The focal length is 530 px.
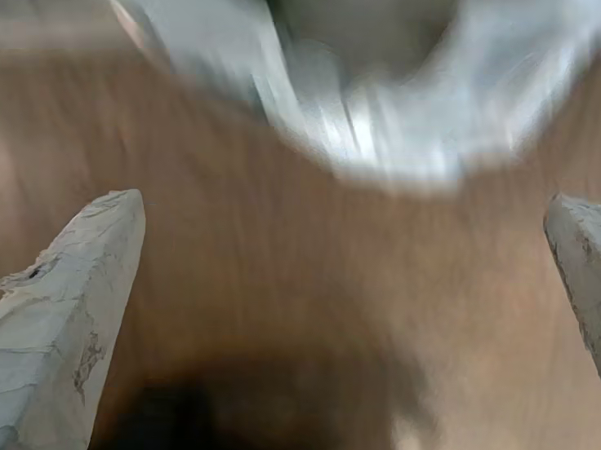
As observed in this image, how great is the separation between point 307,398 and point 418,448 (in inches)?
4.95

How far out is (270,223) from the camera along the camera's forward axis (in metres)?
0.516

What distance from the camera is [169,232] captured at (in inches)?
20.81

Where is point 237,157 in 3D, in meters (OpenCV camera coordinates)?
(-0.061, -0.065, 0.510)

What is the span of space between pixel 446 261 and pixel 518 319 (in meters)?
0.092

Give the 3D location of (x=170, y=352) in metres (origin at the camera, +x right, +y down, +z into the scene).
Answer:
(-0.137, 0.135, 0.551)

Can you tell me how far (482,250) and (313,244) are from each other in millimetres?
160

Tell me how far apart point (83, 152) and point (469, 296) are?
1.331 ft

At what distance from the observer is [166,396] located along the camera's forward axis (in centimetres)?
54.0

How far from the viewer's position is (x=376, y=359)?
52.5cm

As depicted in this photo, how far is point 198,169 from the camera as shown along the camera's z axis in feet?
1.692

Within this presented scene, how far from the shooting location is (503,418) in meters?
0.522

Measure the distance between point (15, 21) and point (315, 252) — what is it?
0.356 meters

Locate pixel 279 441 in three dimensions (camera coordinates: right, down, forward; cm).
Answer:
(-2.2, 23.1, 55.3)

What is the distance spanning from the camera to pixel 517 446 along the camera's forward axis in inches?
20.70

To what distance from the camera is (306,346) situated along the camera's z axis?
532 millimetres

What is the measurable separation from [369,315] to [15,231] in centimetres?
37.5

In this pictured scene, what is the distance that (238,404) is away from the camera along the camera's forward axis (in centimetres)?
55.3
